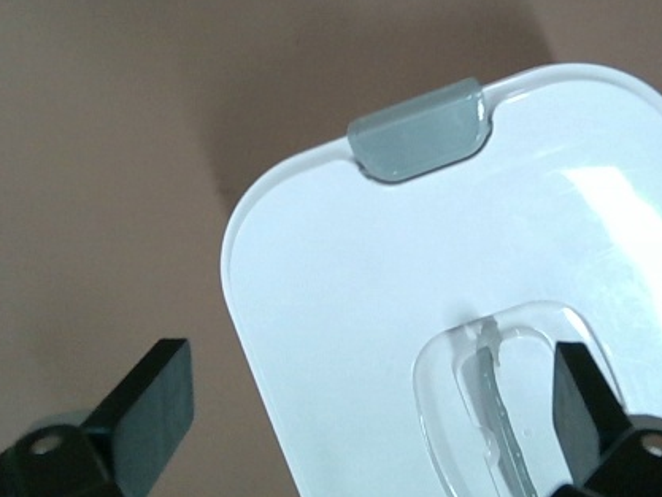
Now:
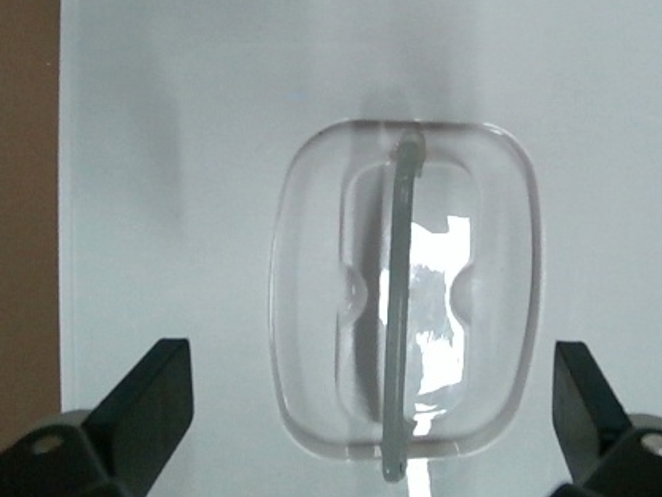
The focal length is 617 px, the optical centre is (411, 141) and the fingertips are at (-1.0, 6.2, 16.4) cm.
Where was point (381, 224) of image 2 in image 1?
[488, 390]
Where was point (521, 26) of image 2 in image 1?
[533, 222]
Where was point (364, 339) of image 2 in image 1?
[507, 470]
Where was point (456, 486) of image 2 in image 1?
out of view
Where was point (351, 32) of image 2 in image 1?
[417, 276]
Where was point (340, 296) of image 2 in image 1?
[482, 447]
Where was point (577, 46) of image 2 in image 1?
[580, 220]
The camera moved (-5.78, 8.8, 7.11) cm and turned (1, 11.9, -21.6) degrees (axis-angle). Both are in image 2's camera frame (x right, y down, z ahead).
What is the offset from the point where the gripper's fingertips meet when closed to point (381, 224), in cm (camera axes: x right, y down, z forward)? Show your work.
Same point in image 1: (488, 390)
Lens distortion: small
Without the rotation = (488, 390) rotated by (-1, -11.9, 21.6) degrees = (261, 392)
Parallax in y = 392 − 224 = 168 px
Pixels from centre = 392 − 141 = 251 px
Depth = (focal length × move down − pixels from centre × move ahead) / parallax = (617 × 8.8 − 251 × 7.11) / 168 = (5429.6 − 1784.61) / 168 = 3644.99 / 168 = 21.7 cm
Right of the camera = (x − centre x) × depth / focal length = (381 − 411) × 21.7 / 617 = -1.1 cm
Down from the camera = (y − centre y) × depth / focal length = (224 − 141) × 21.7 / 617 = 2.9 cm
Offset = (right, down, depth) − fingertips = (-1.1, 2.9, 21.7) − (-1.0, 6.2, 16.4) = (-0.1, -3.3, 5.3) cm
Would closing now pinch that exact spot? no
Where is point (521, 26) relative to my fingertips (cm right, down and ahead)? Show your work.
Same point in image 1: (533, 222)
Lens distortion: small
Without the rotation = (533, 222) rotated by (-1, -11.9, 21.6) degrees = (367, 247)
Parallax in y = 247 − 26 = 221 px
Pixels from centre = 247 − 141 = 106 px
Depth = (focal length × move down − pixels from centre × move ahead) / parallax = (617 × 8.8 − 106 × 7.11) / 221 = (5429.6 − 753.66) / 221 = 4675.94 / 221 = 21.2 cm
Right of the camera = (x − centre x) × depth / focal length = (521 − 411) × 21.2 / 617 = 3.8 cm
Down from the camera = (y − centre y) × depth / focal length = (26 − 141) × 21.2 / 617 = -4.0 cm
Offset = (right, down, depth) − fingertips = (3.8, -4.0, 21.2) − (-1.0, 6.2, 16.4) = (4.8, -10.2, 4.8) cm
Would closing now pinch that exact spot? no
